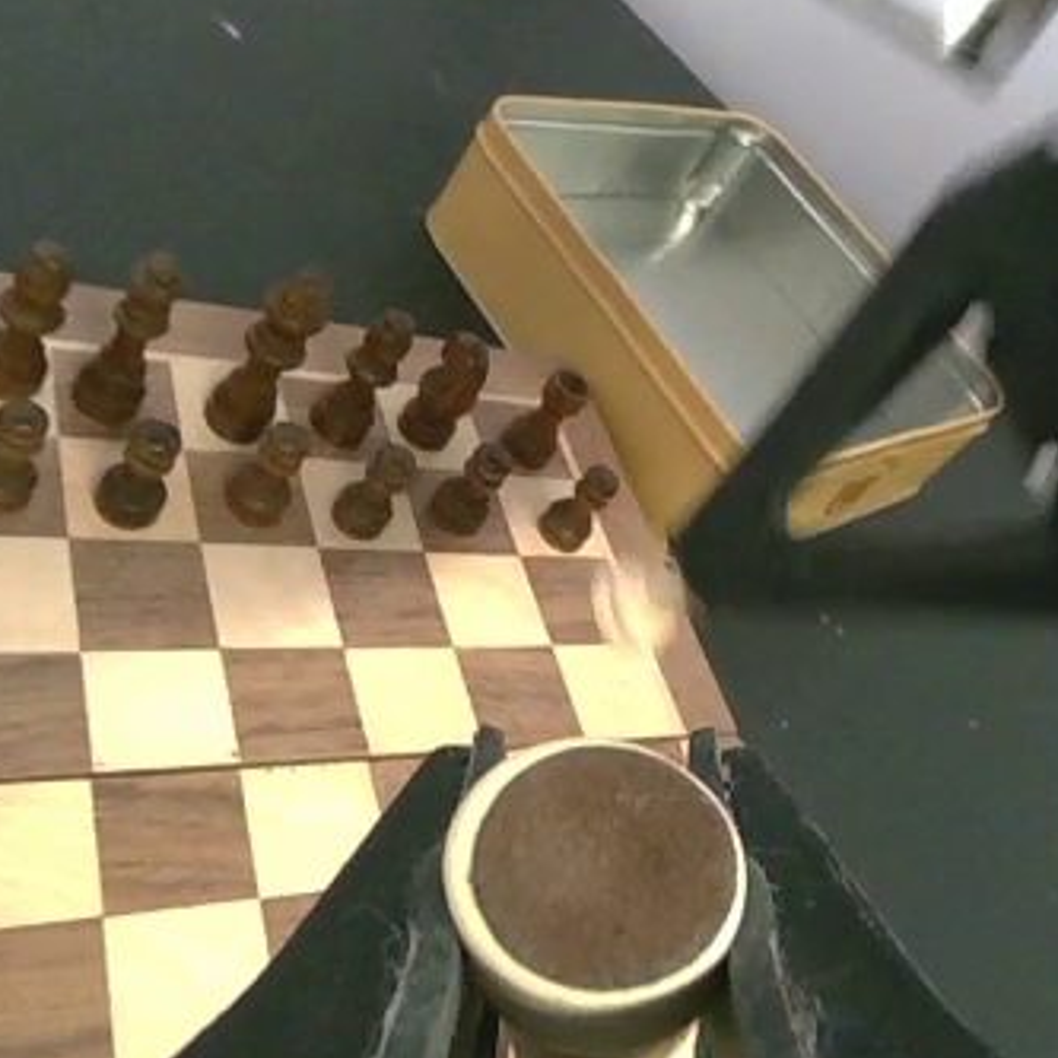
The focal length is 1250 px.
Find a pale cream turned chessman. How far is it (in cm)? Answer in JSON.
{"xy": [598, 881], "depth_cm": 6.7}
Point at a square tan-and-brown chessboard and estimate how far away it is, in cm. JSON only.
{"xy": [74, 748], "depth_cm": 25.0}
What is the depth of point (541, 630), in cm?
33.7
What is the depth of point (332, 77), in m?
0.52
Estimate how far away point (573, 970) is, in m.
0.06
